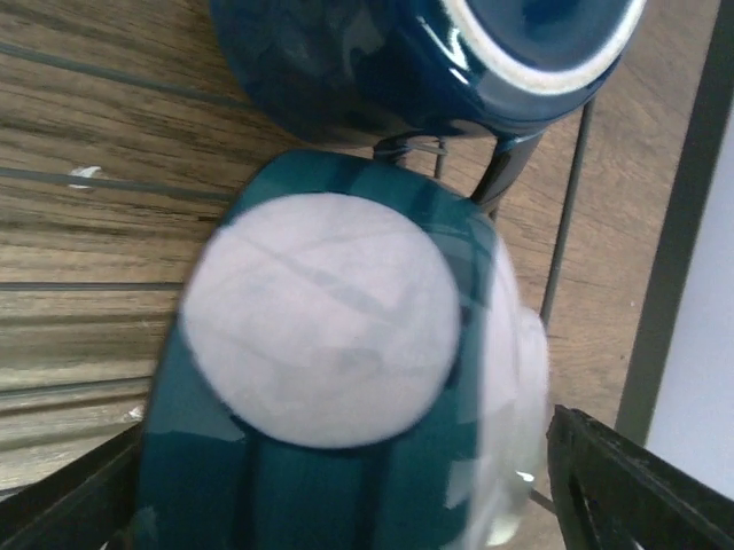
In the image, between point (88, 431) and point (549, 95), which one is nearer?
point (549, 95)

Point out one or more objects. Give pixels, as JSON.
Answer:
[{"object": "mug", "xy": [380, 59]}]

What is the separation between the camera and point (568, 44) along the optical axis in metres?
0.086

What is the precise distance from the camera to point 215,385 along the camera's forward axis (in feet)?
0.216

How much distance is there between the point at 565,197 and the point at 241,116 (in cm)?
21.3

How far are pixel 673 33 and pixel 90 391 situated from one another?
1.366ft

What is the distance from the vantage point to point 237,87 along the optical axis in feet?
0.527

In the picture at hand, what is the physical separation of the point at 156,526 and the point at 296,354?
3.3 cm

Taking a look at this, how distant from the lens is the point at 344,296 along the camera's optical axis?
7.1 centimetres

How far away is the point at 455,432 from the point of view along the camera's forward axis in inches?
2.68

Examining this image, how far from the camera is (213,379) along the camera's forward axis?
6.6 centimetres

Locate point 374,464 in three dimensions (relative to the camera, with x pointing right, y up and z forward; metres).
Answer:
(0.001, -0.028, 0.066)

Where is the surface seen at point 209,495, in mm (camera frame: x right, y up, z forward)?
(-23, -32, 64)

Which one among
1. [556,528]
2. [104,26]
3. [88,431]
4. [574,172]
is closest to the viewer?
[104,26]

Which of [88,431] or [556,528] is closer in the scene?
[88,431]

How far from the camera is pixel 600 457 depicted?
0.073 metres

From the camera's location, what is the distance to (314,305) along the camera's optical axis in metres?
0.070
